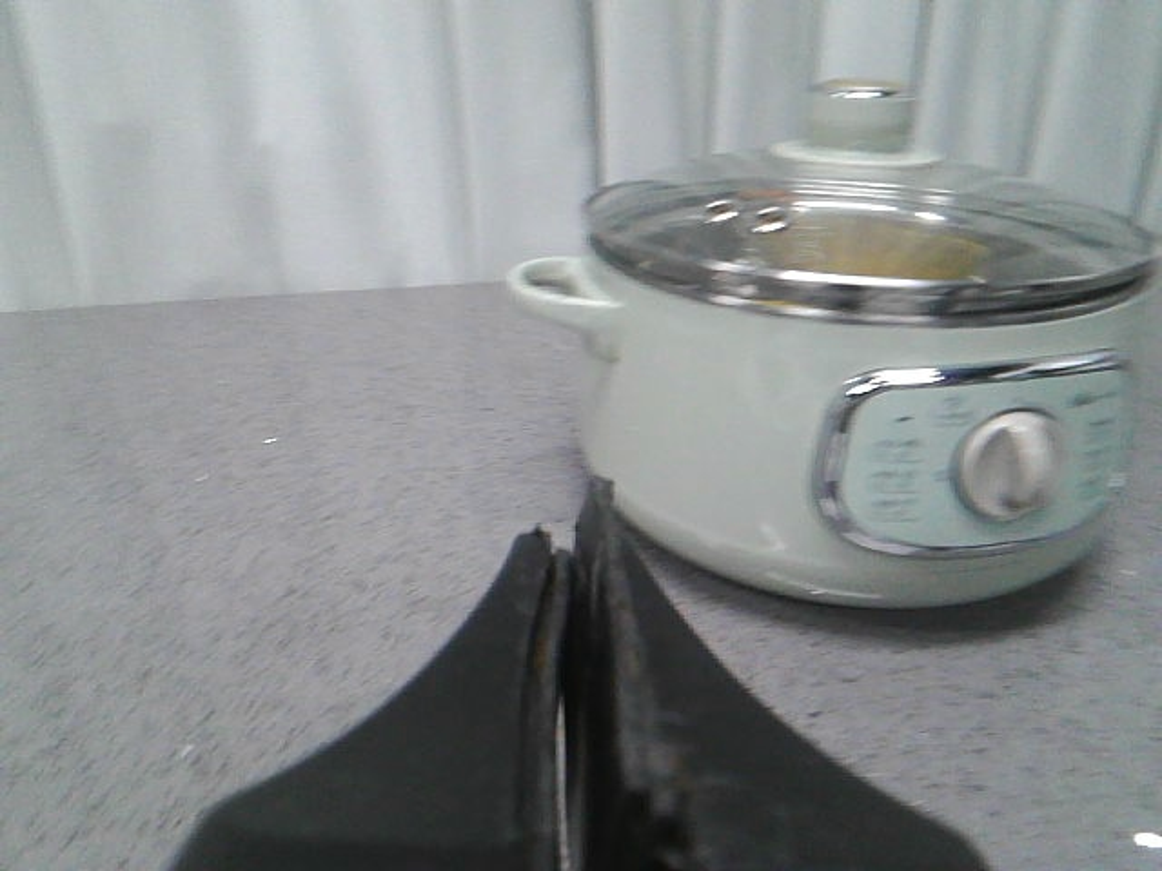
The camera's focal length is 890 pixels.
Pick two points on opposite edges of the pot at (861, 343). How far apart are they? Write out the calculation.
Physical span ≈ 20.0 cm
Edges: (773, 148), (986, 596)
Apparent span = √((986 - 773)² + (596 - 148)²) = 496 px
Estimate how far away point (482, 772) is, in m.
0.064
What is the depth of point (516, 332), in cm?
67.4
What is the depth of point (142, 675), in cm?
33.5
